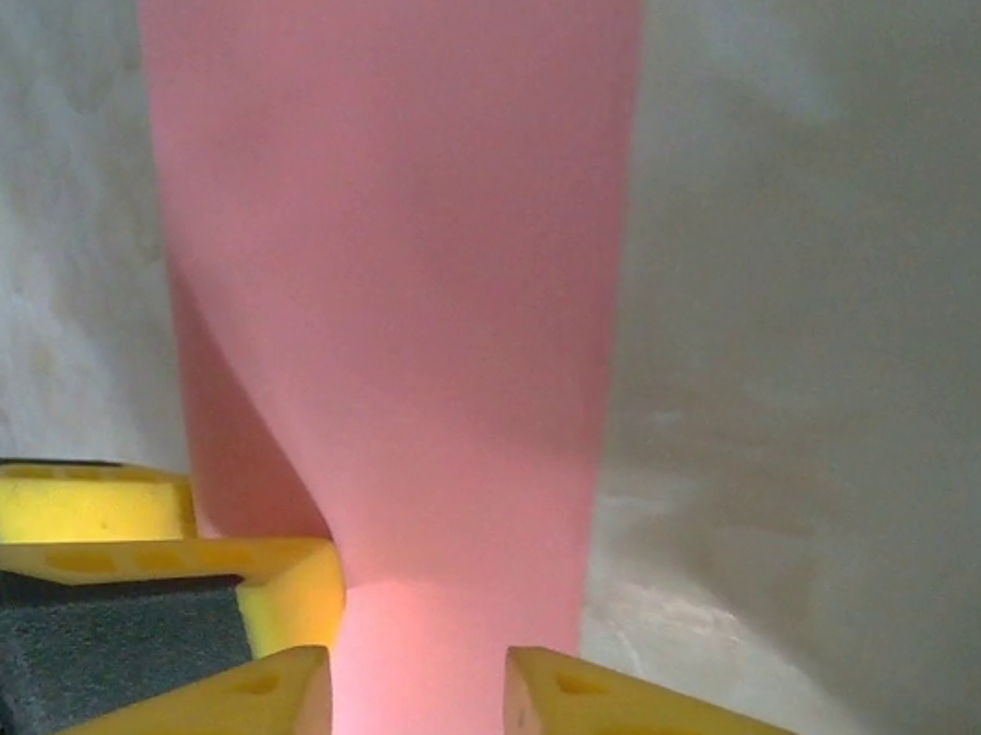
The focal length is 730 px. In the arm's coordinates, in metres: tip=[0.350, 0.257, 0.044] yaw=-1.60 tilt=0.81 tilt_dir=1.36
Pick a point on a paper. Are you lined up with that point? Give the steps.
Paper: pixel (395, 289)
Spot straight below the gripper: (566, 586)
Error right in the image ≈ -0.037 m
Error up in the image ≈ 0.043 m
Image right, in the arm's axes = (cos(yaw), sin(yaw)) = (cos(-1.60), sin(-1.60)) = (-0.029, -1.000)
Image up, in the arm's axes = (-sin(yaw), cos(yaw)) = (1.000, -0.029)
Move = error right × image right + error up × image up = -0.037 × (-0.029, -1.000) + 0.043 × (1.000, -0.029) = (0.044, 0.036) m
Target = tip + move = (0.350, 0.257) + (0.044, 0.036) = (0.394, 0.293) m
Length of the move = √(0.044² + 0.036²) = 0.057 m
Lined up (within 0.02 m)? 0.057 ≥ 0.02, so no
